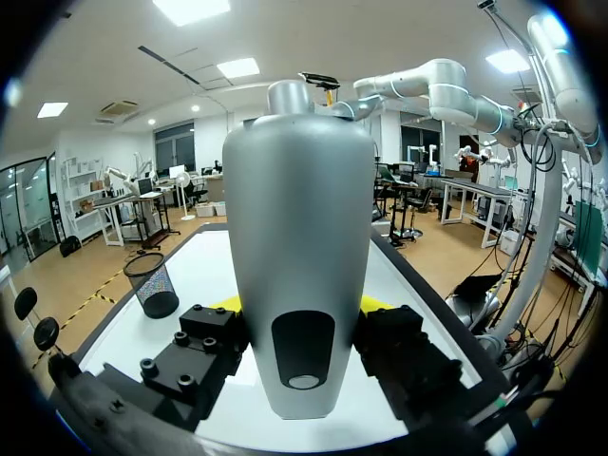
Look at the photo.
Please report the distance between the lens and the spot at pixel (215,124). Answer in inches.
Approx. 189.5 in
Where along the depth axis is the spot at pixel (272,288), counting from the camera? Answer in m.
Approx. 0.069 m
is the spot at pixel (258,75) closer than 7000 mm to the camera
Yes
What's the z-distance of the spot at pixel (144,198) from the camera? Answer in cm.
Approx. 195.1 cm
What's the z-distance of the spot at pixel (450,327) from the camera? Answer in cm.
Approx. 22.1 cm
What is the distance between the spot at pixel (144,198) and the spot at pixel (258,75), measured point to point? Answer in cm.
Approx. 278.8 cm
